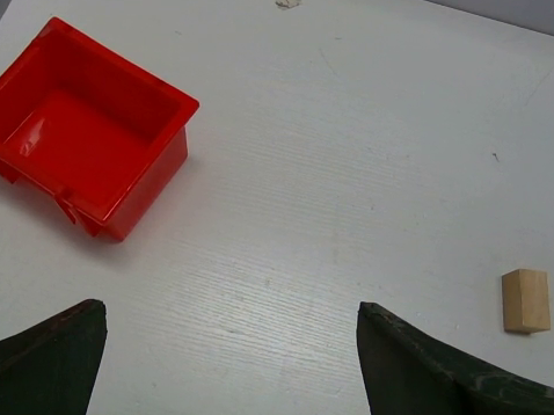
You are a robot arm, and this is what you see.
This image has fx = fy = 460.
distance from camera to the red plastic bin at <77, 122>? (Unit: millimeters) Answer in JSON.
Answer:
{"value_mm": 417}
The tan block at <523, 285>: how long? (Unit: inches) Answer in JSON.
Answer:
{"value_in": 2.1}
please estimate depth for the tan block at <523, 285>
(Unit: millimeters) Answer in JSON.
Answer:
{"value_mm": 378}
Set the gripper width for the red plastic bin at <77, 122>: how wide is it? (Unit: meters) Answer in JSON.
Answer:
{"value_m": 0.164}
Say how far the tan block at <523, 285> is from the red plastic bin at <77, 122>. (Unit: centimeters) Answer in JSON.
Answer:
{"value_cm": 41.7}
